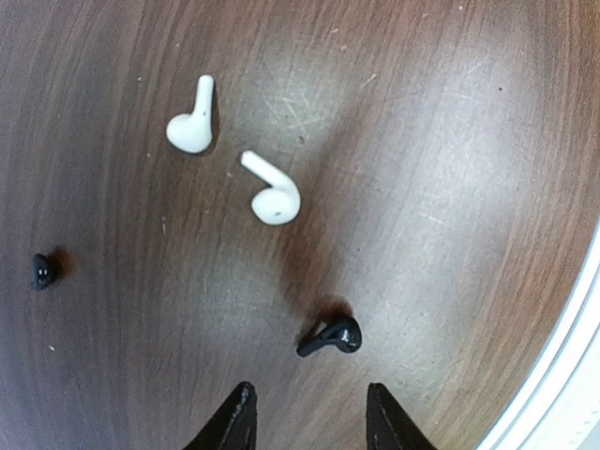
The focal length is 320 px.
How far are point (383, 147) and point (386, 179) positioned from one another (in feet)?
0.04

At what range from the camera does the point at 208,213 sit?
12.9 centimetres

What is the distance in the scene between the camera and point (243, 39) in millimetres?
113

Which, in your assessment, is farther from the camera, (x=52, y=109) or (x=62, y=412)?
(x=62, y=412)

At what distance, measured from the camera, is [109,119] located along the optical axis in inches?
4.73

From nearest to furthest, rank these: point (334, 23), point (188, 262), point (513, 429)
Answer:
1. point (334, 23)
2. point (188, 262)
3. point (513, 429)

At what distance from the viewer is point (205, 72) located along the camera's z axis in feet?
0.38

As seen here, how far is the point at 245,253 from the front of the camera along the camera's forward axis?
13.3 centimetres

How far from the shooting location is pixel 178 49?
11.4cm

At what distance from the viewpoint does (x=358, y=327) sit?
13.2 centimetres

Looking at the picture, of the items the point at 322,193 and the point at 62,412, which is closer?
the point at 322,193

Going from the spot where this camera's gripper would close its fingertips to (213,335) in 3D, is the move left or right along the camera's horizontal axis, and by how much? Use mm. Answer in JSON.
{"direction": "left", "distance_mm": 46}

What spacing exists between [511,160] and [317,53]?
0.320 feet

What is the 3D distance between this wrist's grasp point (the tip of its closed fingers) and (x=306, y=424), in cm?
7.9

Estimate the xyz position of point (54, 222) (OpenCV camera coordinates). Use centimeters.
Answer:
(-13.5, -0.6, 13.1)

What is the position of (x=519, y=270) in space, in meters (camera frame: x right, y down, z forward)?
(0.105, 0.018, 0.132)

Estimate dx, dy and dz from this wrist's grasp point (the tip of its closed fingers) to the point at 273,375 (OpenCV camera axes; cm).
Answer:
(-1.8, 1.7, 5.3)

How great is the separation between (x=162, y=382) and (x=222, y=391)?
35 mm

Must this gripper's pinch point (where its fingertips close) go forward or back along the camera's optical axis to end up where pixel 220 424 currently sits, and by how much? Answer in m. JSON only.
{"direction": "back", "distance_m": 0.026}

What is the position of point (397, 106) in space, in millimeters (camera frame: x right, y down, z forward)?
(36, -52, 118)

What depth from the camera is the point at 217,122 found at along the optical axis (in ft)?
0.40

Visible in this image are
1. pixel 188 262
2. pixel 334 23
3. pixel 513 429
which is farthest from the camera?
pixel 513 429

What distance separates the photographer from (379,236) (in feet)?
0.43

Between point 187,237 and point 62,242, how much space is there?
0.08 meters

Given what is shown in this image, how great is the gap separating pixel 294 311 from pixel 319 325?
0.043ft

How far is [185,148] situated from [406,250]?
10.0cm

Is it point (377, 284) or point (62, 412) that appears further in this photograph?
point (62, 412)
